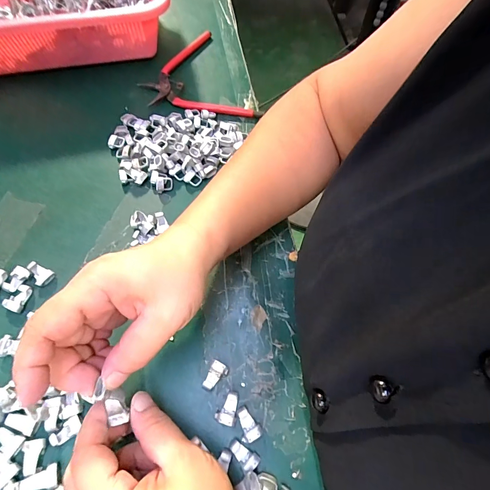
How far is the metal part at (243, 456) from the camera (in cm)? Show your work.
Edge pixels: (234, 439), (254, 470)
Physical size across the view ≈ 2.6 cm
Apparent size = √((254 - 234)² + (470 - 439)²) = 37 px
Focal length ≈ 320 px
Depth = focal length × physical size / apparent size = 320 × 2.6 / 37 = 22.5 cm
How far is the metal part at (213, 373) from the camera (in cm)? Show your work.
Edge pixels: (222, 363), (207, 390)
Physical size across the view ≈ 2.5 cm
Apparent size = √((222 - 207)² + (390 - 363)²) = 31 px
Depth = focal length × physical size / apparent size = 320 × 2.5 / 31 = 25.8 cm
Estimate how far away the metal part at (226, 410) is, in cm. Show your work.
Edge pixels: (232, 392), (223, 425)
Physical size across the view ≈ 2.6 cm
Apparent size = √((232 - 223)² + (425 - 392)²) = 34 px
Depth = focal length × physical size / apparent size = 320 × 2.6 / 34 = 24.5 cm
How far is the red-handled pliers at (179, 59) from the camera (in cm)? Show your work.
Edge pixels: (202, 33), (258, 118)
Physical size across the view ≈ 12.2 cm
Apparent size = √((258 - 202)² + (118 - 33)²) = 102 px
Depth = focal length × physical size / apparent size = 320 × 12.2 / 102 = 38.3 cm
